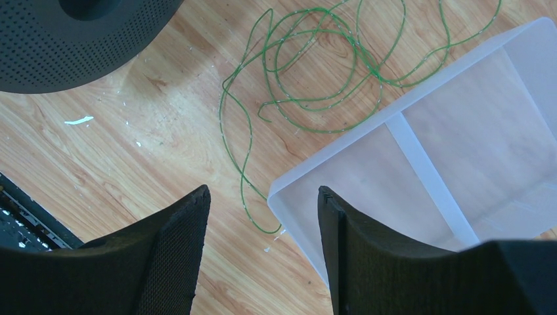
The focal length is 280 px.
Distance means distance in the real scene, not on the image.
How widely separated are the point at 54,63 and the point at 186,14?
138 mm

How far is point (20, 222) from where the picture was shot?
0.335m

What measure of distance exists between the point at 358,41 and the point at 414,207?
0.628ft

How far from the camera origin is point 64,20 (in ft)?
0.626

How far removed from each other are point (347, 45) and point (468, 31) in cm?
12.6

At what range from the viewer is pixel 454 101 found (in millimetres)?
300

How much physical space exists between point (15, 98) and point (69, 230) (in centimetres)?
16.0

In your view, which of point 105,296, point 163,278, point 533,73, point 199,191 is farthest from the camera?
point 533,73

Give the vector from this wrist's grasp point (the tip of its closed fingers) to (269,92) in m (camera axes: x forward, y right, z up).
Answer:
(0.154, -0.001, 0.087)

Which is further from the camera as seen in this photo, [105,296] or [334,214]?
[334,214]

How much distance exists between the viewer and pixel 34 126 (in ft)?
1.037

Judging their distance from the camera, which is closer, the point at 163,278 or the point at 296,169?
the point at 163,278

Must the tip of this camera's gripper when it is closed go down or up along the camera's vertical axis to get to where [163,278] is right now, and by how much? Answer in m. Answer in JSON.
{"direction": "down", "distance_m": 0.017}

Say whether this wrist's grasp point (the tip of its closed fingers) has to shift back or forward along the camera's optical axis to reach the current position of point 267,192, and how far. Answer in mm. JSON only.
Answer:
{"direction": "forward", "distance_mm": 170}

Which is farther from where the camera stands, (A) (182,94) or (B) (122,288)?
(A) (182,94)

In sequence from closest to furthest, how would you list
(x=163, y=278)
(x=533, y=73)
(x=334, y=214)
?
(x=163, y=278)
(x=334, y=214)
(x=533, y=73)

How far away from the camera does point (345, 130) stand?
1.005 feet

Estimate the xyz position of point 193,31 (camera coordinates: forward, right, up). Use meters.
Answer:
(0.298, -0.087, 0.131)

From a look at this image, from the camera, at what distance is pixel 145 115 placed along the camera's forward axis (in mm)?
311

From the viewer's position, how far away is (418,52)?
29.5 centimetres

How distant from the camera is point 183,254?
0.102 m

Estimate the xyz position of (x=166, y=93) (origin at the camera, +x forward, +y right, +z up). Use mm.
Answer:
(307, -119, 68)

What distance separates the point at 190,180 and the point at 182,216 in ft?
0.745

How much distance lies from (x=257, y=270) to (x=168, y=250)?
0.876 feet

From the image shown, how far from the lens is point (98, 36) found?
22.5 centimetres

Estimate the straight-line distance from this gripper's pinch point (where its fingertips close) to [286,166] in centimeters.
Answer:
16.7

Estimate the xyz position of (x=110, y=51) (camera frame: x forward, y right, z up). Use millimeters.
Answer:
(247, -146, 92)
